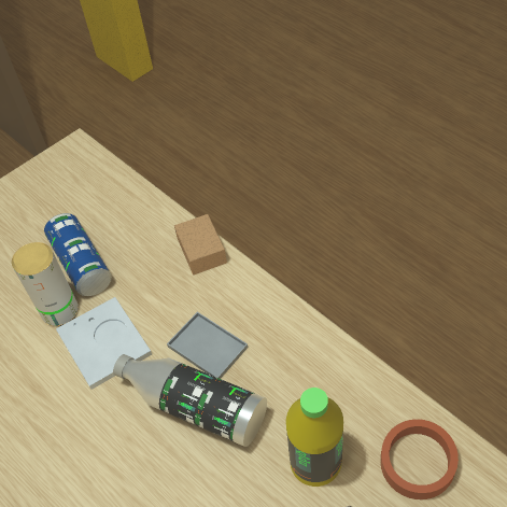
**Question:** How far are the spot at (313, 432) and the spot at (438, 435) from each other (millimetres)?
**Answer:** 202

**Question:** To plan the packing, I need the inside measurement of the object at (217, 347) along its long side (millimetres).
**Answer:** 89

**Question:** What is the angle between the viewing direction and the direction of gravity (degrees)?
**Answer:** 37

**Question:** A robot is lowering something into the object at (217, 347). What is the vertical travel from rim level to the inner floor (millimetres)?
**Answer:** 8

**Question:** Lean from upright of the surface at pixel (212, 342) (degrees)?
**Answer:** 90

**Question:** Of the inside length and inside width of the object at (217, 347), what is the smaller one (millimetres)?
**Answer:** 62

